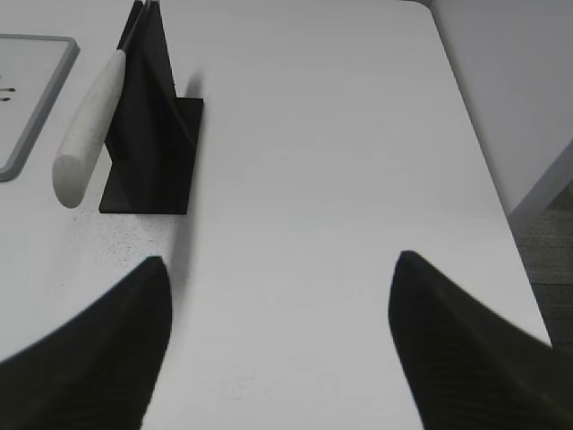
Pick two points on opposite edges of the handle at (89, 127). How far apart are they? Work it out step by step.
Real size ≈ 2.2 cm
Edges: (72, 121), (106, 133)
Apparent size = √((106 − 72)² + (133 − 121)²) = 36 px
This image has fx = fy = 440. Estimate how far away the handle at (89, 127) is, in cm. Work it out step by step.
Depth = focal length × real size ÷ apparent size = 440 × 2.2 ÷ 36 = 26.9 cm
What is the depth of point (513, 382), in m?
0.065
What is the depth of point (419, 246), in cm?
40.1
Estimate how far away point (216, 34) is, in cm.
57.5
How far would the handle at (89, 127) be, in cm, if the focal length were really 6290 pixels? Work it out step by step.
Depth = focal length × real size ÷ apparent size = 6290 × 2.2 ÷ 36 = 384.4 cm
